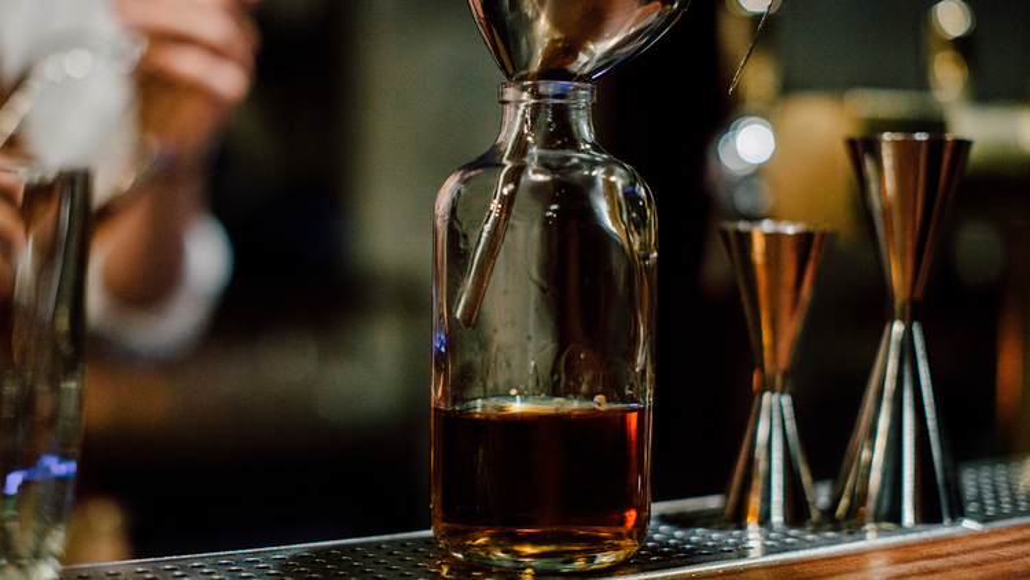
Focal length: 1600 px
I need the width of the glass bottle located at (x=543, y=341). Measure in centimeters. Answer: 7.7 cm
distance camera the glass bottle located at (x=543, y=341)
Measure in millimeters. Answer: 566 mm
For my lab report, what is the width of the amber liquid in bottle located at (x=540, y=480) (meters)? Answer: 0.074 m
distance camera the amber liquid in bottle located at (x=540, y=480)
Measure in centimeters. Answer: 54.7 cm
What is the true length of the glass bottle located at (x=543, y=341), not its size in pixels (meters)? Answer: 0.172 m
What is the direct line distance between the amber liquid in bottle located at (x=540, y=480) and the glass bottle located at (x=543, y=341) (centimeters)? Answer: 5.1 cm
